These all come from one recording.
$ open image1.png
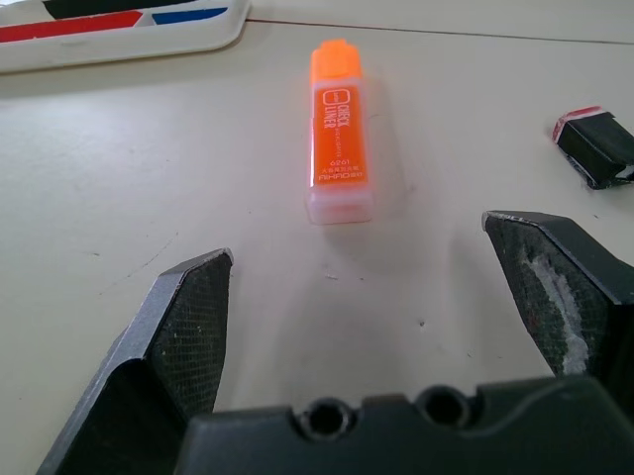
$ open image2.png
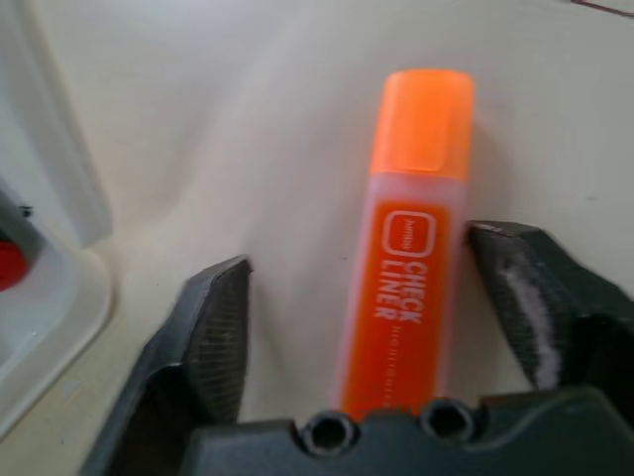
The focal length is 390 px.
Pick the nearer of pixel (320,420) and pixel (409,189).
Pixel (320,420)
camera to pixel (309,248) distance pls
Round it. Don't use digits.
Eleven centimetres
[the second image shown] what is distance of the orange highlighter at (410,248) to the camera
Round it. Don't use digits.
Nine centimetres
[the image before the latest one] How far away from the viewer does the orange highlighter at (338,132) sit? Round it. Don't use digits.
Fifteen centimetres
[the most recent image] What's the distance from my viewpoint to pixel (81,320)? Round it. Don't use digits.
Eleven centimetres
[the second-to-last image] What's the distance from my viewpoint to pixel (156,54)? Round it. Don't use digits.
Twenty-three centimetres
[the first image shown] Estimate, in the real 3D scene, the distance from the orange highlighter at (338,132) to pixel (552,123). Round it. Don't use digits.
Ten centimetres
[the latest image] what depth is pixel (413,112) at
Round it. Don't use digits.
Ten centimetres
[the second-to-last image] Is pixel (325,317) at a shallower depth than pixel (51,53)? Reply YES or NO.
YES
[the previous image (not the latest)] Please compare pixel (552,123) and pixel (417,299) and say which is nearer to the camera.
Pixel (417,299)
